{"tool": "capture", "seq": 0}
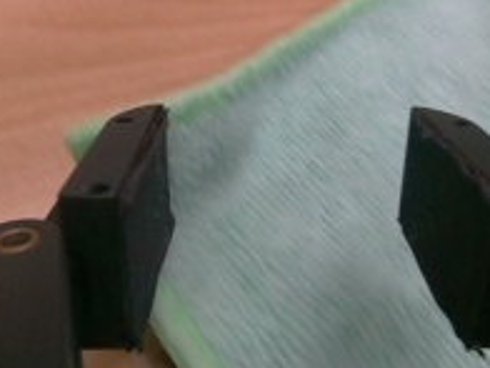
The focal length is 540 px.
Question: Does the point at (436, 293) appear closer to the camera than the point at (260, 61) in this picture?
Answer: yep

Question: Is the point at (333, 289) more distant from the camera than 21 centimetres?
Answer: nope

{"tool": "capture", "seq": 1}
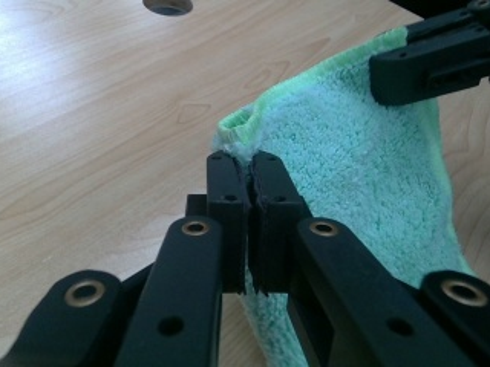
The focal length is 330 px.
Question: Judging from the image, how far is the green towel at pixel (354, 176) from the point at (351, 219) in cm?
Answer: about 2 centimetres

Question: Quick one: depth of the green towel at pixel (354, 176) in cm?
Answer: about 14 centimetres

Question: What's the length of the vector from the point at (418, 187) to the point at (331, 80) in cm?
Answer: about 7 centimetres

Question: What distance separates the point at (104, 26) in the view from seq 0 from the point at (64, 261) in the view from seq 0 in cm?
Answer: about 9 centimetres

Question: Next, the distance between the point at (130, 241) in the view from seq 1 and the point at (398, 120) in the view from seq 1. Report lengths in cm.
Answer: about 14 centimetres

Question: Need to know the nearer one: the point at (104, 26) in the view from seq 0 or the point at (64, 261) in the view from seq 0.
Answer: the point at (64, 261) in the view from seq 0

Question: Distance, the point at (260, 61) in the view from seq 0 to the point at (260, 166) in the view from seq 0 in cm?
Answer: about 3 centimetres

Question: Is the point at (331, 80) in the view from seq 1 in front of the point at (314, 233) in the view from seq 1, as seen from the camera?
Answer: nope

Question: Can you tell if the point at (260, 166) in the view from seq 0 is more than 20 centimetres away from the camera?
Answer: nope

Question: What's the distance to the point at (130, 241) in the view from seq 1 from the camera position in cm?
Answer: about 17 centimetres

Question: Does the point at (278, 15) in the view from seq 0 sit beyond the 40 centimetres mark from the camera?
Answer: nope

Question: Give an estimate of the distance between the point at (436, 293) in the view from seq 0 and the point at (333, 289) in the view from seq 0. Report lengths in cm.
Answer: about 4 centimetres

